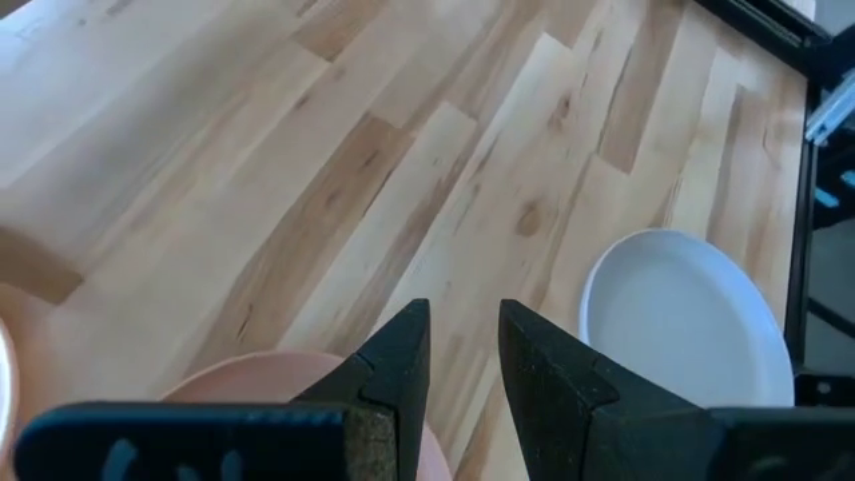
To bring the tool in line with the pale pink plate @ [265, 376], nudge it left.
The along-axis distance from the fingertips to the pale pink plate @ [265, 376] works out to 11.0 cm.
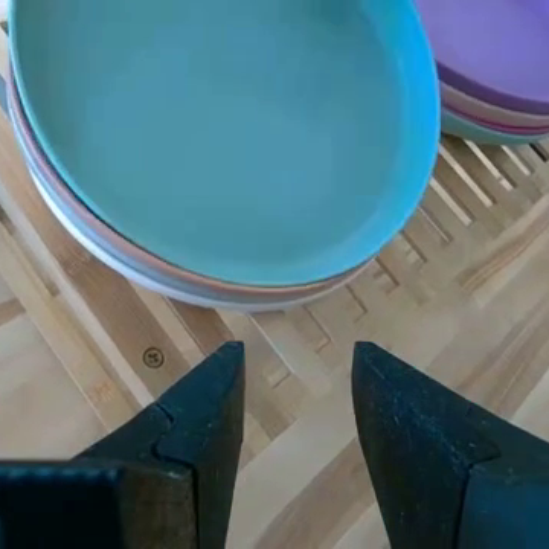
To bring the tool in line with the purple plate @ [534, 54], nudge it right.
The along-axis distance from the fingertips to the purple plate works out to 26.7 cm.
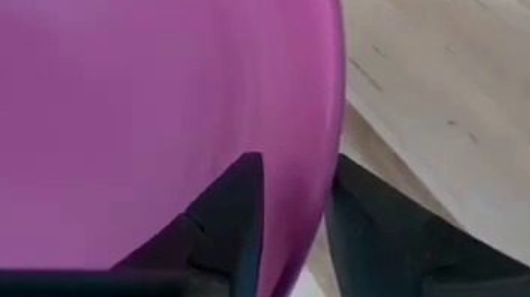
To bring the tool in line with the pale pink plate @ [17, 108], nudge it left.
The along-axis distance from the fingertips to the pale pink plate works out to 4.8 cm.
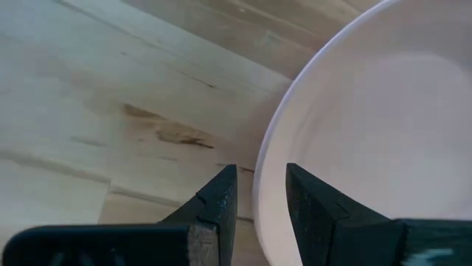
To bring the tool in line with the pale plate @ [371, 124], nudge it right.
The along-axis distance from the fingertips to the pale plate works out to 3.8 cm.
